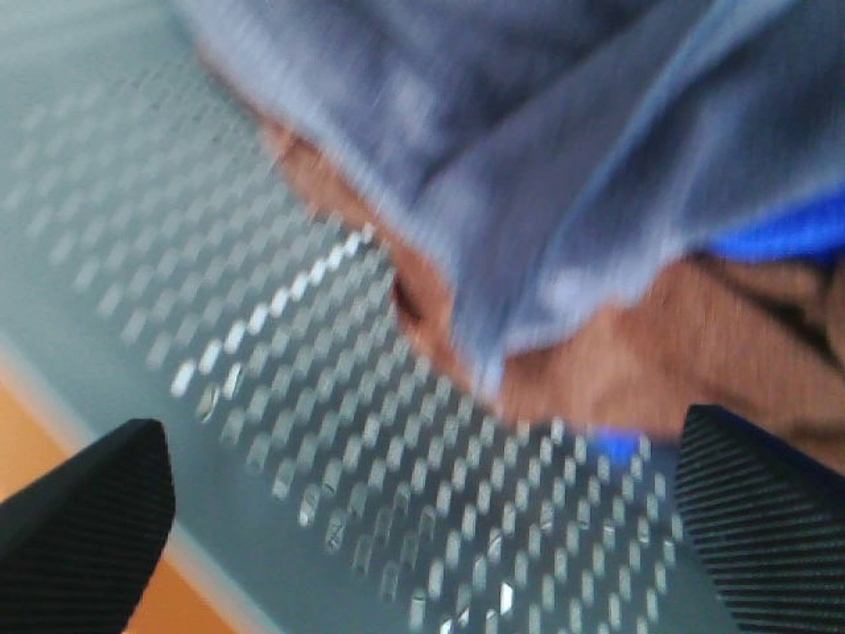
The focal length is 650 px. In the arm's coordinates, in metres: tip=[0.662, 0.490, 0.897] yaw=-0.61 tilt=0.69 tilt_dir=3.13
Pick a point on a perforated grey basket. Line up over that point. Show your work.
Perforated grey basket: pixel (330, 436)
Going straight down, the gripper lands at: (514, 340)
Offset right in the image ≈ -0.059 m
Offset up in the image ≈ -0.081 m
Image right, in the arm's axes = (cos(yaw), sin(yaw)) = (cos(-0.61), sin(-0.61)) = (0.820, -0.573)
Image up, in the arm's axes = (-sin(yaw), cos(yaw)) = (0.573, 0.820)
Move = offset right · image right + offset up · image up = -0.059 · (0.820, -0.573) + (-0.081) · (0.573, 0.820) = (-0.095, -0.033) m
Goal = tip + move = (0.662, 0.490) + (-0.095, -0.033) = (0.567, 0.457) m
Distance to move = √((-0.095)² + (-0.033)²) = 0.101 m
Lined up already (within 0.02 m)? 0.101 ≥ 0.02, so no
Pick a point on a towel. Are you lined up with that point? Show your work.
Towel: pixel (528, 159)
Going straight down, the gripper lands at: (514, 340)
Offset right in the image ≈ -0.018 m, after correcting for the viewing angle (in raw pixels, the point is right of the landing spot)
Offset up in the image ≈ 0.023 m
Image right, in the arm's axes = (cos(yaw), sin(yaw)) = (cos(-0.61), sin(-0.61)) = (0.820, -0.573)
Image up, in the arm's axes = (-sin(yaw), cos(yaw)) = (0.573, 0.820)
Move = offset right · image right + offset up · image up = -0.018 · (0.820, -0.573) + 0.023 · (0.573, 0.820) = (-0.002, 0.029) m
Goal = tip + move = (0.662, 0.490) + (-0.002, 0.029) = (0.660, 0.519) m
Distance to move = √((-0.002)² + 0.029²) = 0.029 m
Lined up (within 0.02 m)? 0.029 ≥ 0.02, so no
